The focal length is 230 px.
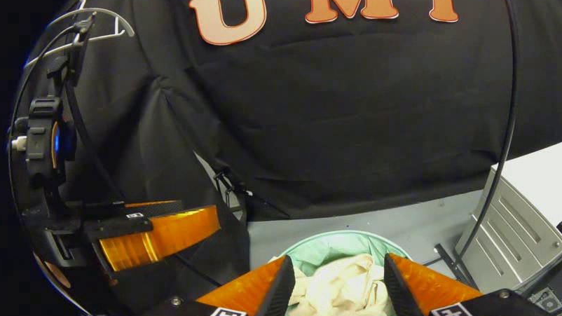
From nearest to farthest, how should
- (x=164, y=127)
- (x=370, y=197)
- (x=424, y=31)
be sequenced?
(x=424, y=31) < (x=164, y=127) < (x=370, y=197)

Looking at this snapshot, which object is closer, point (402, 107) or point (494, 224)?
point (494, 224)

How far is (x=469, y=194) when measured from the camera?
92.2 cm

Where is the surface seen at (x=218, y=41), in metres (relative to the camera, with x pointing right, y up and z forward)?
(-0.267, 0.495, 0.735)

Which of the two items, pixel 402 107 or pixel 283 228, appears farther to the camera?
pixel 283 228

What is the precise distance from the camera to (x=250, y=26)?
697mm

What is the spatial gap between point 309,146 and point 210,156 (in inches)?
17.49

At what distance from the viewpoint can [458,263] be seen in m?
0.667

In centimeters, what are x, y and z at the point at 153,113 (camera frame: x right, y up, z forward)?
(-54.9, 20.1, 81.5)

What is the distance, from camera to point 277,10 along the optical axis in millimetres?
647

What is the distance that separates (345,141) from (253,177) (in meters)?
0.473

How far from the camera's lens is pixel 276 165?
3.326 ft

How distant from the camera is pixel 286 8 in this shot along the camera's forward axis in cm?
64.3

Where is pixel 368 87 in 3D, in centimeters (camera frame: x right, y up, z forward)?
(32.3, 30.7, 76.4)

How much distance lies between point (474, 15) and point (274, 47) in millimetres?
919

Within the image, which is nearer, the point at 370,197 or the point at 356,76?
the point at 356,76

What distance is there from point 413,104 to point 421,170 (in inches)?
15.64

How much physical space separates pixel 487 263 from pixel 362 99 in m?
0.925

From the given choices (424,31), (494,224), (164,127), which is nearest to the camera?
(494,224)

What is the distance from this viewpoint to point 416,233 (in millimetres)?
886

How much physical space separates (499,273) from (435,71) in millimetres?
968

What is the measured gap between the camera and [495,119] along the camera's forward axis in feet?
2.423

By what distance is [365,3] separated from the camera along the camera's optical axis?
1.930ft
